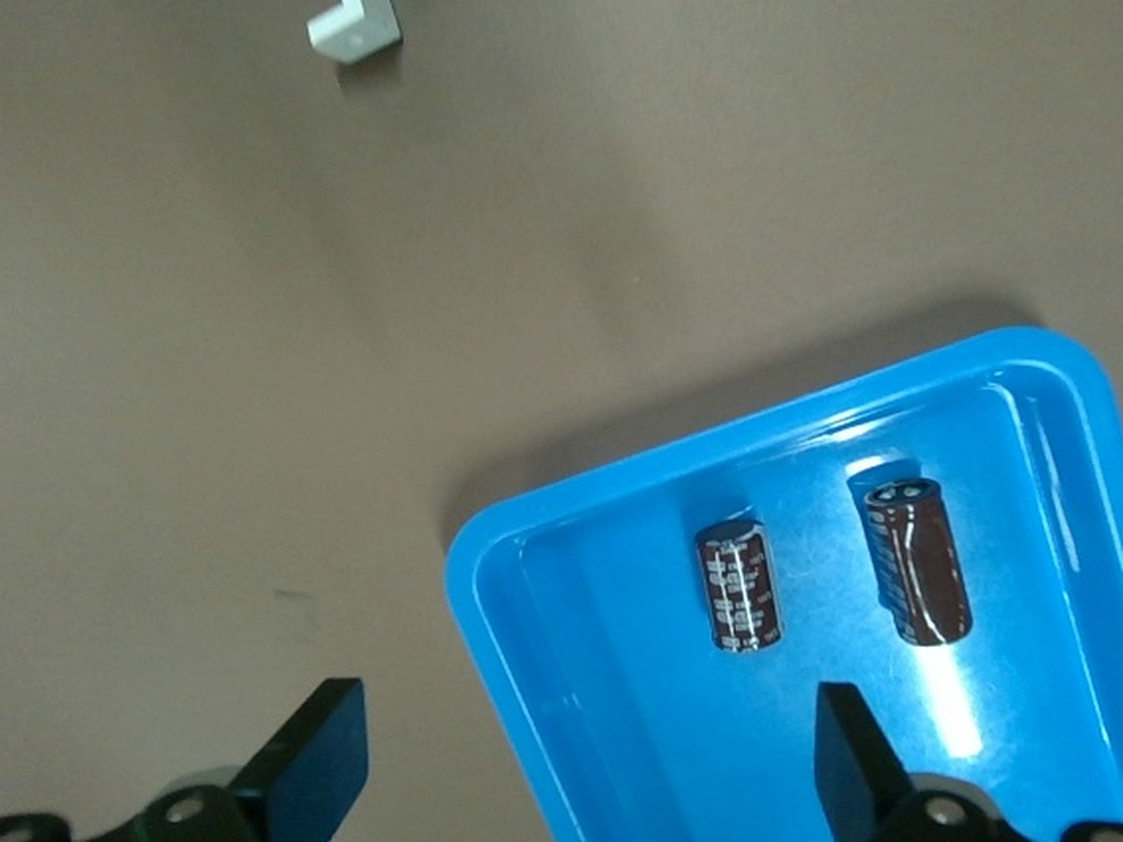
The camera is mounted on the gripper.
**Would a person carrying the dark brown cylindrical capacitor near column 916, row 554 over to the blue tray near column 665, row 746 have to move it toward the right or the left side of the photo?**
left

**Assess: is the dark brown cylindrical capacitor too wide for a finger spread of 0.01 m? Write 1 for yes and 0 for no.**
1

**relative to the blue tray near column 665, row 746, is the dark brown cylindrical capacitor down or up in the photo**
up

